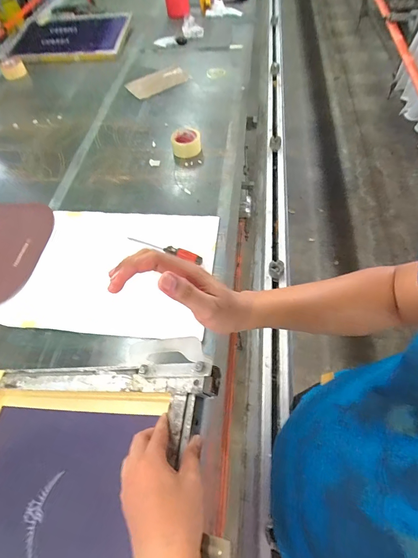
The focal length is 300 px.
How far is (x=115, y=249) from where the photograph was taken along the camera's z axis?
0.831 metres

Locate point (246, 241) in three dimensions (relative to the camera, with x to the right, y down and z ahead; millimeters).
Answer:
(161, -161, 1304)

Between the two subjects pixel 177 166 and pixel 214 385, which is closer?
pixel 214 385

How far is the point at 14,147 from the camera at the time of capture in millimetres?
1080

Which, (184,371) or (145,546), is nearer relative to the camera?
(145,546)

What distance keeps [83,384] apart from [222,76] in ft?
4.003

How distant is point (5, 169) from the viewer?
104.9cm

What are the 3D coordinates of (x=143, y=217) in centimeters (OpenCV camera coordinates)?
(-19.0, -17.9, 88.2)

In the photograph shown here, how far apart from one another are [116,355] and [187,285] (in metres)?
0.474

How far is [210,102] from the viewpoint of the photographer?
118.2 cm

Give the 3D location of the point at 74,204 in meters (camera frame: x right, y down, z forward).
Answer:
(-0.414, -0.229, 0.934)

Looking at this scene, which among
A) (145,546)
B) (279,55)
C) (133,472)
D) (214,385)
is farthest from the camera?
(279,55)

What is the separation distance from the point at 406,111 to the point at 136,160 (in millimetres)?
1690

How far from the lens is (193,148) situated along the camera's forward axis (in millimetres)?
1007

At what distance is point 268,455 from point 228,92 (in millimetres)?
1273

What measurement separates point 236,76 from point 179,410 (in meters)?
1.287

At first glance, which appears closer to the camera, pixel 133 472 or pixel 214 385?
pixel 133 472

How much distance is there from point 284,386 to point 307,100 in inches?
87.14

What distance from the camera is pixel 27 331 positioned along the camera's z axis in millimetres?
724

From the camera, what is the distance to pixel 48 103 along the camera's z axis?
4.186ft

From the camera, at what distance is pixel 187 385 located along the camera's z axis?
390 millimetres

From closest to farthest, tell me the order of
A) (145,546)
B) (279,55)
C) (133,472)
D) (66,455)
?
(145,546)
(133,472)
(66,455)
(279,55)

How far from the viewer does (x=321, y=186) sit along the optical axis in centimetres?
188.6
